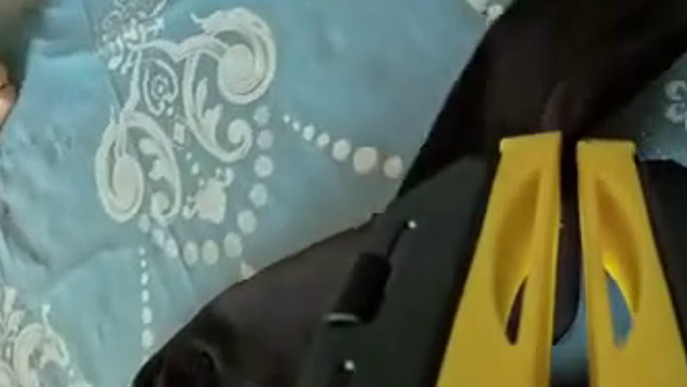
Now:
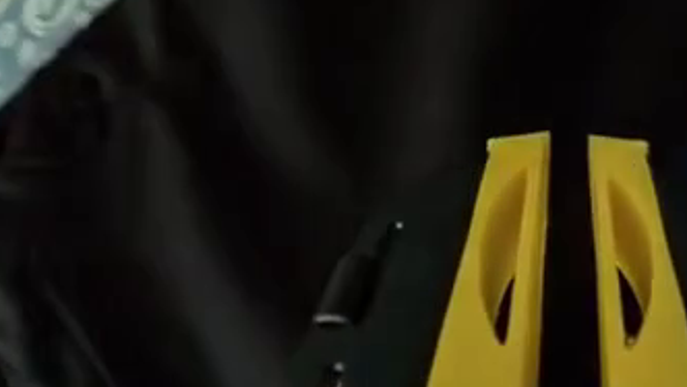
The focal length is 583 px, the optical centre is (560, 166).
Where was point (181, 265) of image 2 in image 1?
[256, 379]
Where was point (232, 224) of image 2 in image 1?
[282, 351]
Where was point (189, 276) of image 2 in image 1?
[261, 386]
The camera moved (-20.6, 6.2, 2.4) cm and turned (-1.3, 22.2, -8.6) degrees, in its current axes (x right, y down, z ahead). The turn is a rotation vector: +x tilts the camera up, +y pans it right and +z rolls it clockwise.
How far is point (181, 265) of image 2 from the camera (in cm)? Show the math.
Match in image 1: (256, 379)
Lens distortion: too large to triangulate
Estimated depth ≈ 26.6 cm
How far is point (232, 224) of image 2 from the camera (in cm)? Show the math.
Match in image 1: (282, 351)
Lens distortion: too large to triangulate
Estimated depth ≈ 27.8 cm
